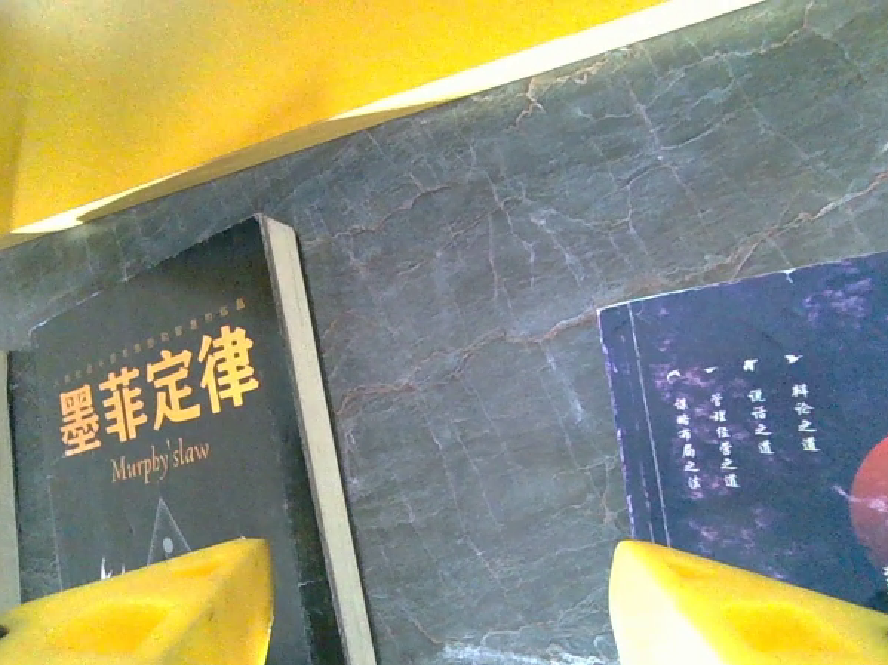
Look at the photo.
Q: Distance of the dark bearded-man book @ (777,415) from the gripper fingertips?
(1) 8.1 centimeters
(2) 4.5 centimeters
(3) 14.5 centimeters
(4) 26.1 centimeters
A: (1) 8.1 centimeters
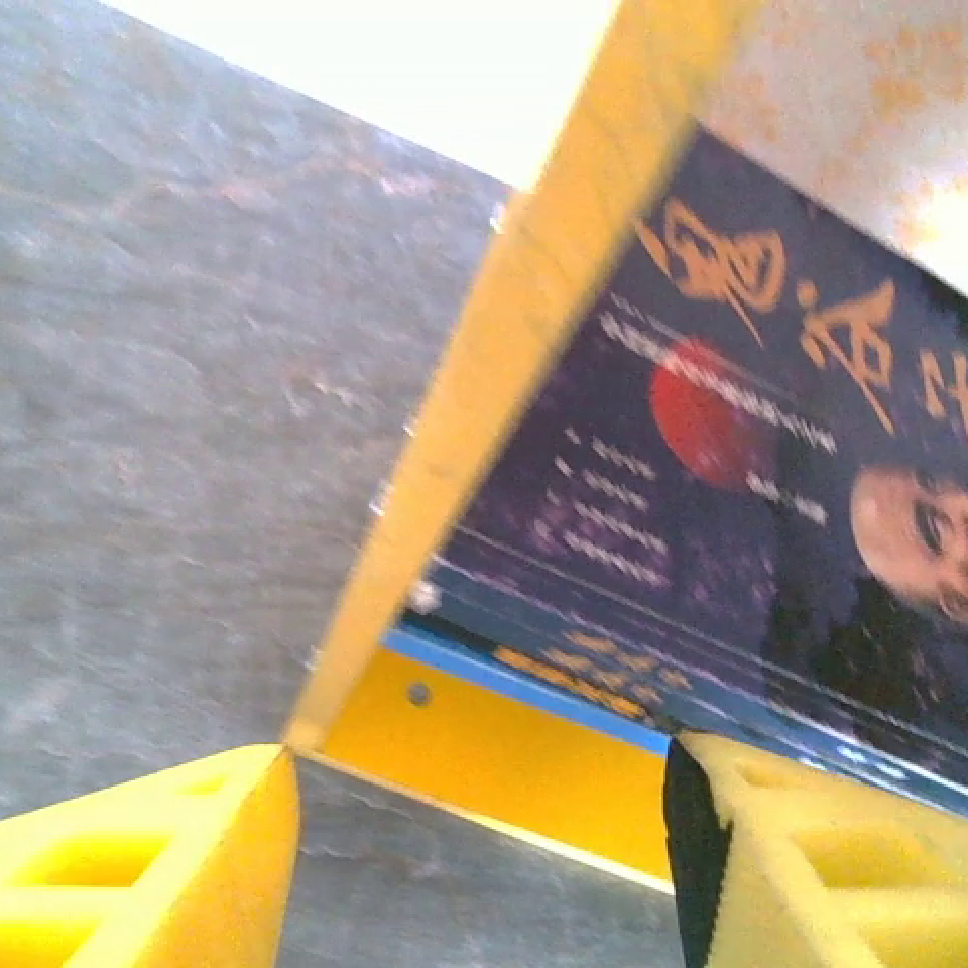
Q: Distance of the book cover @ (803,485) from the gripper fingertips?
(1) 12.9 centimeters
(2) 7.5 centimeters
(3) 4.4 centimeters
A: (1) 12.9 centimeters
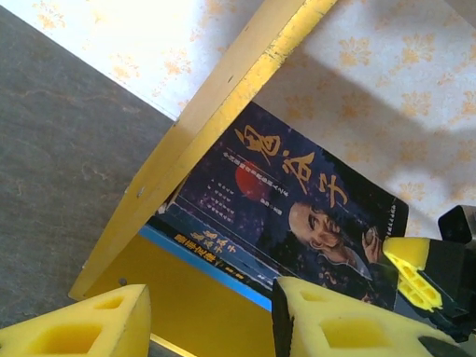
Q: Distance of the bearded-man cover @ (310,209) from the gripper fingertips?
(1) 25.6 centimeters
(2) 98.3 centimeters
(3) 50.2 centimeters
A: (1) 25.6 centimeters
